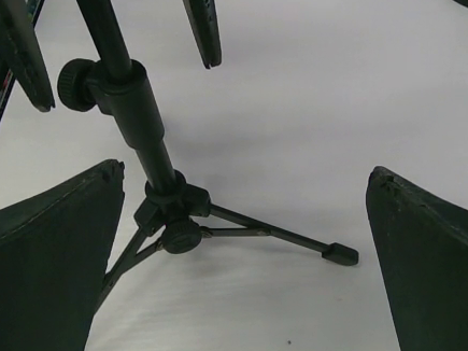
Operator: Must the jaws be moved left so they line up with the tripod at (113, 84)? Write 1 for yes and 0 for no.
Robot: 1
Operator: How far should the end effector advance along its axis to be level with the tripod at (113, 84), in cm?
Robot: 3.3
